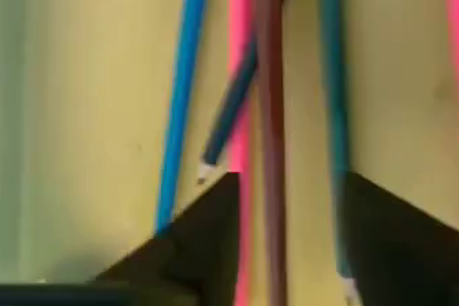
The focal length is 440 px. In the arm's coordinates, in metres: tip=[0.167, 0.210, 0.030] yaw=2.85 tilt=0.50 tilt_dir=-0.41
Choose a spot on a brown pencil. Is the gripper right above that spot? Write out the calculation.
Brown pencil: pixel (269, 141)
Where the gripper would land: (342, 145)
Offset right in the image ≈ -0.024 m
Offset up in the image ≈ -0.001 m
Image right, in the arm's axes = (cos(yaw), sin(yaw)) = (cos(2.85), sin(2.85)) = (-0.958, 0.287)
Image up, in the arm's axes = (-sin(yaw), cos(yaw)) = (-0.287, -0.958)
Move = offset right × image right + offset up × image up = -0.024 × (-0.958, 0.287) + (-0.001) × (-0.287, -0.958) = (0.023, -0.006) m
Target = tip + move = (0.167, 0.210) + (0.023, -0.006) = (0.190, 0.204) m
Distance to move = √(0.023² + (-0.006)²) = 0.024 m
Lined up (within 0.02 m)? 0.024 ≥ 0.02, so no
